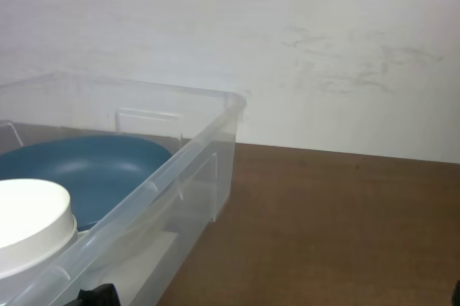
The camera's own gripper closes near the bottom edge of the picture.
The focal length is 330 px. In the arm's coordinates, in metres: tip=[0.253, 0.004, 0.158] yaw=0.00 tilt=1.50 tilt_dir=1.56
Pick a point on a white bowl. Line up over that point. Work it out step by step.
White bowl: pixel (16, 226)
Where the gripper would land: below the picture
Gap right in the picture ≈ -0.139 m
Gap up in the picture ≈ 0.075 m
Picture right, in the arm's axes = (cos(yaw), sin(yaw)) = (cos(0.00), sin(0.00)) = (1.000, 0.000)
Picture up, in the arm's axes = (-sin(yaw), cos(yaw)) = (0.000, 1.000)
Move = gap right · picture right + gap up · picture up = -0.139 · (1.000, 0.000) + 0.075 · (0.000, 1.000) = (-0.139, 0.075) m
New position = tip + move = (0.253, 0.004) + (-0.139, 0.075) = (0.114, 0.079) m
Distance to move = √((-0.139)² + 0.075²) = 0.158 m
Lined up before moving (within 0.02 m)? 0.158 ≥ 0.02, so no
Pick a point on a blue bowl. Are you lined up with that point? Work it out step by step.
Blue bowl: pixel (97, 165)
Where the gripper would land: below the picture
Gap right in the picture ≈ -0.225 m
Gap up in the picture ≈ 0.311 m
Picture right, in the arm's axes = (cos(yaw), sin(yaw)) = (cos(0.00), sin(0.00)) = (1.000, 0.000)
Picture up, in the arm's axes = (-sin(yaw), cos(yaw)) = (0.000, 1.000)
Move = gap right · picture right + gap up · picture up = -0.225 · (1.000, 0.000) + 0.311 · (0.000, 1.000) = (-0.225, 0.311) m
New position = tip + move = (0.253, 0.004) + (-0.225, 0.311) = (0.028, 0.315) m
Distance to move = √((-0.225)² + 0.311²) = 0.384 m
Lined up (within 0.02 m)? 0.384 ≥ 0.02, so no
